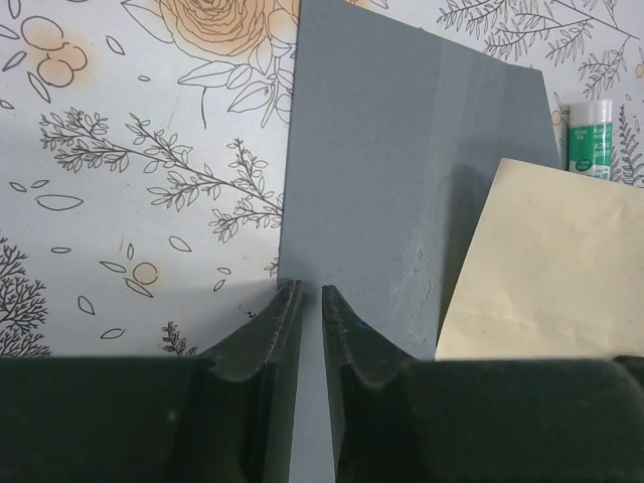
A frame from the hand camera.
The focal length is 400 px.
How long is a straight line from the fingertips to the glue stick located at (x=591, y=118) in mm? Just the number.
177
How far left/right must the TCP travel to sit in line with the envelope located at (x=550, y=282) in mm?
105 right
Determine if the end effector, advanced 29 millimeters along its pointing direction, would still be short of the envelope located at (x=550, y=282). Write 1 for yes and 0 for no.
0
